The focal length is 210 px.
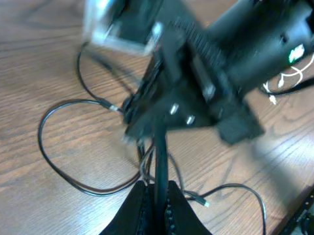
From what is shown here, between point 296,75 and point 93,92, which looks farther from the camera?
point 296,75

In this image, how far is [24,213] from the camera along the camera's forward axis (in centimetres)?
30.7

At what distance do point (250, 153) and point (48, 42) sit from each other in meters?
0.49

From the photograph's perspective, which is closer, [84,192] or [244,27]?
[244,27]

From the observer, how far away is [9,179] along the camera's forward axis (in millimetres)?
310

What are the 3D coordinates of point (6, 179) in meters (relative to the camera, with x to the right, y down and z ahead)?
(-0.222, 0.092, 0.308)

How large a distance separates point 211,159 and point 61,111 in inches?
12.34

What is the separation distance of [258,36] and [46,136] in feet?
1.09

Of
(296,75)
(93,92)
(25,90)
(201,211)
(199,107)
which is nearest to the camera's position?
(199,107)

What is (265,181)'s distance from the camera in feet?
1.67

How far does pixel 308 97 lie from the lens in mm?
657

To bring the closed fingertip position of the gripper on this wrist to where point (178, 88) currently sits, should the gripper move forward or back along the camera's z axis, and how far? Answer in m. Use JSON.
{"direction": "forward", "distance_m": 0.047}

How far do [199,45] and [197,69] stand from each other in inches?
0.65

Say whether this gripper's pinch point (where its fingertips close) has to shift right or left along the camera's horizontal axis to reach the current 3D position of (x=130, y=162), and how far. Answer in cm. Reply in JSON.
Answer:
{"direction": "left", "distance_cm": 4.7}

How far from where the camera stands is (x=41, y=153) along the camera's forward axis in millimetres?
334

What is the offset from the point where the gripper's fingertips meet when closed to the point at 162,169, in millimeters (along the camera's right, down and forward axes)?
(3, -14, -13)

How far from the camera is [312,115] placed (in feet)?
2.11

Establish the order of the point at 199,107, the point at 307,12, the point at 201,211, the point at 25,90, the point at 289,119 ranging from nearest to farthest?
the point at 307,12, the point at 199,107, the point at 25,90, the point at 201,211, the point at 289,119

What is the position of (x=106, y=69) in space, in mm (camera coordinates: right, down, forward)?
(-97, -93, 412)

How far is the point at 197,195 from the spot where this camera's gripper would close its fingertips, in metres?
0.36

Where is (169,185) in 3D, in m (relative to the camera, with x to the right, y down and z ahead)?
(0.005, 0.027, 0.085)

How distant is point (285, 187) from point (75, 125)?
517 mm

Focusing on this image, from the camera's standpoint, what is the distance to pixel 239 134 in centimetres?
14.8

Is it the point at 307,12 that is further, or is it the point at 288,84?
the point at 288,84

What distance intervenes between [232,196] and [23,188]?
39.8cm

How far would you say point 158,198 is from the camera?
0.08 m

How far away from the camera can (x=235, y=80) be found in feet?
0.45
